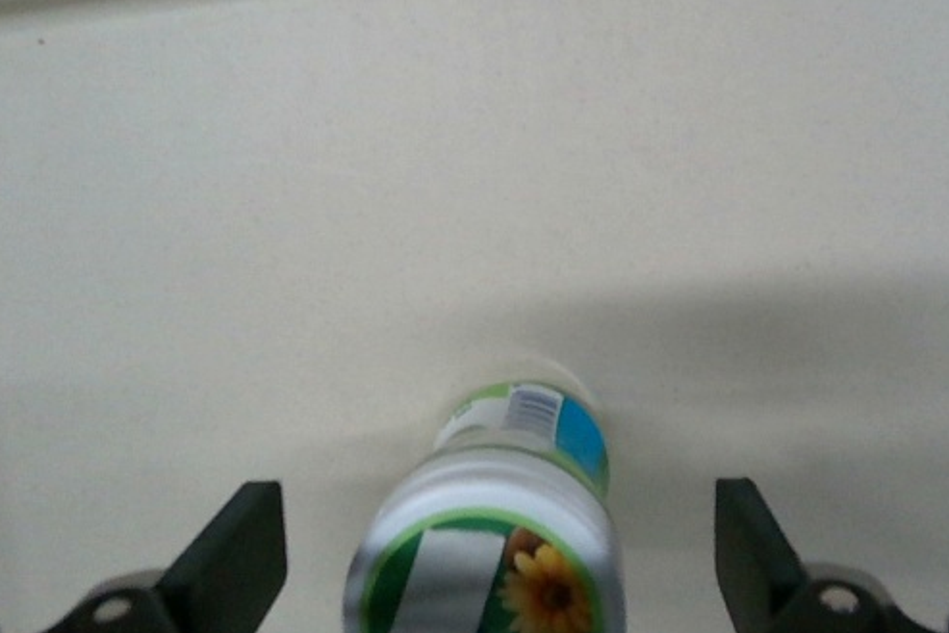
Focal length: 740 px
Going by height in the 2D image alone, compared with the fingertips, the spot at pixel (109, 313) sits higher.
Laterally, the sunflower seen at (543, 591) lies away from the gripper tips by 9 millimetres right.
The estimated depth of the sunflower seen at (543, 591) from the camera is 139 millimetres.
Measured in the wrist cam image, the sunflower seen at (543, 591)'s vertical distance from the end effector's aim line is 12 millimetres down.
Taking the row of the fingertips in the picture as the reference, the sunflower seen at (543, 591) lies below it.
